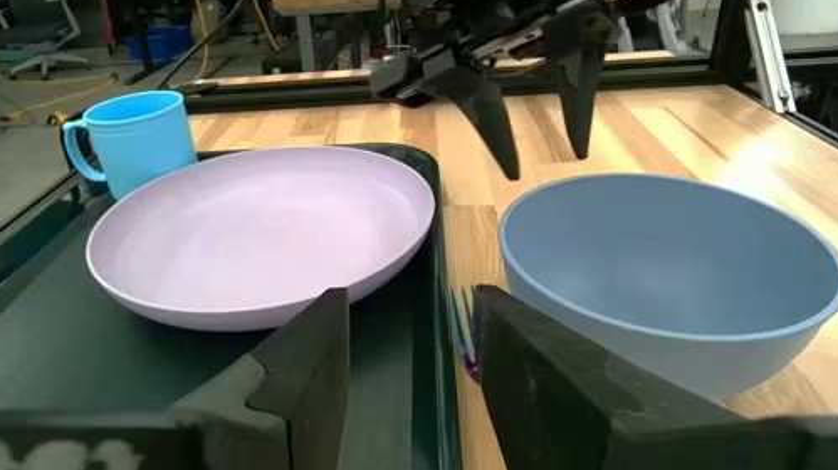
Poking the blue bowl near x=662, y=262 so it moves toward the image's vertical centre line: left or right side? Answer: Right
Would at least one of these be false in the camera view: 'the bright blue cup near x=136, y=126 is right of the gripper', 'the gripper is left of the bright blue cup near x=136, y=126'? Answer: Yes
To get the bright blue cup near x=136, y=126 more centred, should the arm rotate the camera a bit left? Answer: Yes
